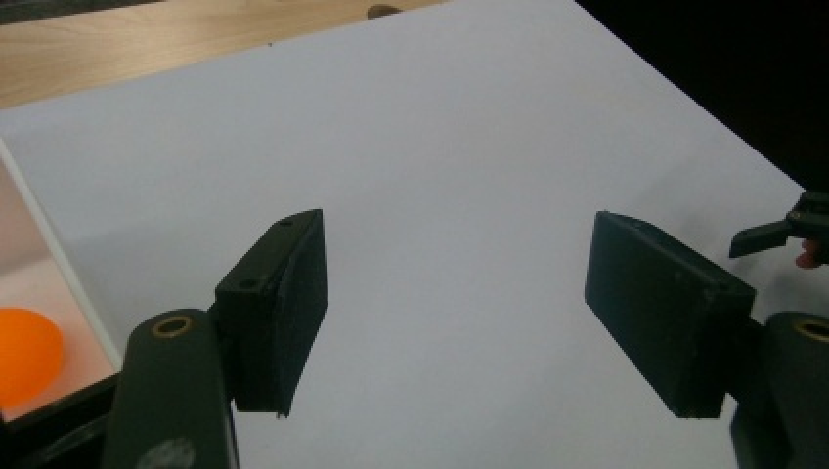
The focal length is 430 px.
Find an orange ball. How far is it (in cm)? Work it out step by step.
Pixel: (30, 335)
Opposite edges: (31, 311), (31, 397)
Size in pixels = 397 − 311 = 86 px
Actual size ≈ 3.9 cm
Depth = focal length × actual size ÷ size in pixels = 430 × 3.9 ÷ 86 = 19.5 cm
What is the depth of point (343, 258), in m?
0.265
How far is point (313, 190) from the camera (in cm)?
28.5
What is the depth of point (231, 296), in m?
0.069
